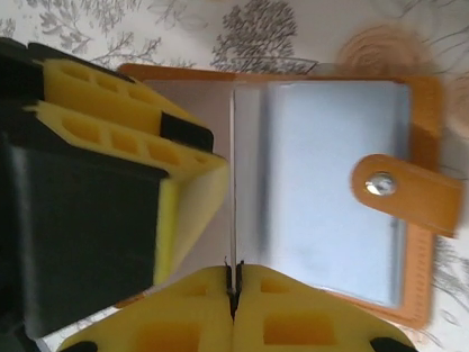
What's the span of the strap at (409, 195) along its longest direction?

Around 0.042 m, longest side.

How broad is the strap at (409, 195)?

Maybe 0.021 m.

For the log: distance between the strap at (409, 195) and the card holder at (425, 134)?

Looks like 0.029 m.

